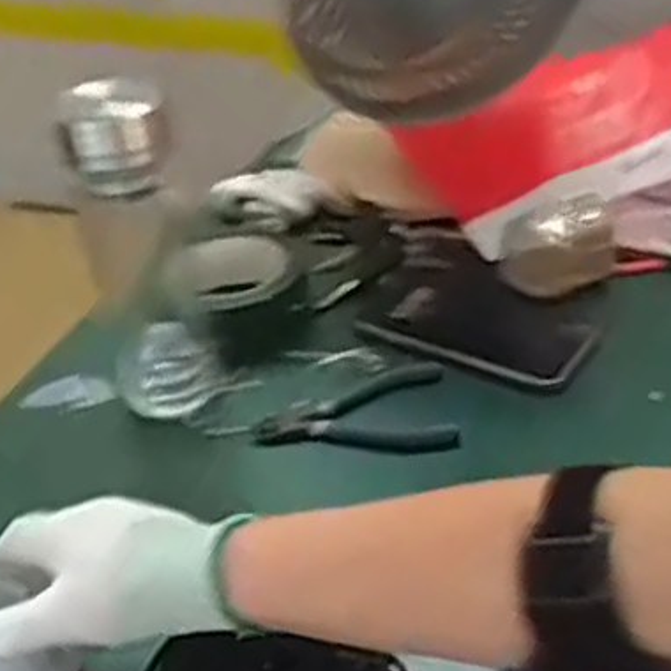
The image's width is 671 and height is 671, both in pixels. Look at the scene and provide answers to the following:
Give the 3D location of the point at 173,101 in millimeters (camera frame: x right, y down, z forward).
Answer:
(-207, -300, 1517)

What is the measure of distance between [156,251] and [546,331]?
0.955 ft

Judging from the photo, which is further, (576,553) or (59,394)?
(59,394)

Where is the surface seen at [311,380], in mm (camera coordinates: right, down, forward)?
(-15, 29, 738)

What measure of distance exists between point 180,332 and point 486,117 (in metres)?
0.304

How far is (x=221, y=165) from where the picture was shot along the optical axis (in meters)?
1.544

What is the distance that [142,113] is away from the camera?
0.648 m

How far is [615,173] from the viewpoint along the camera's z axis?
0.848 meters

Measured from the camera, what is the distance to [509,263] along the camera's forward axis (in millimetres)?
806

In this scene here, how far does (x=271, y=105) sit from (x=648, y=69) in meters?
0.661

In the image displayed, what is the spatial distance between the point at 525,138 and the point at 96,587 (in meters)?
0.539

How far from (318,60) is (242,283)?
17.0 centimetres

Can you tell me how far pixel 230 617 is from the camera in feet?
1.561

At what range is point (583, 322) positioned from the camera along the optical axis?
2.685 ft

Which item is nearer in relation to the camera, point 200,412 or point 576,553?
point 576,553

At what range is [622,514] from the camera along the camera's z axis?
39.1cm

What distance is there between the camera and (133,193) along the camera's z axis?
672 mm

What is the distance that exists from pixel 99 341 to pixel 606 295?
1.220 feet

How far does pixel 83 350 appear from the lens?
34.15 inches

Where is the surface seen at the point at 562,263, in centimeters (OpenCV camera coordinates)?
(15.7, -4.9, 79.6)
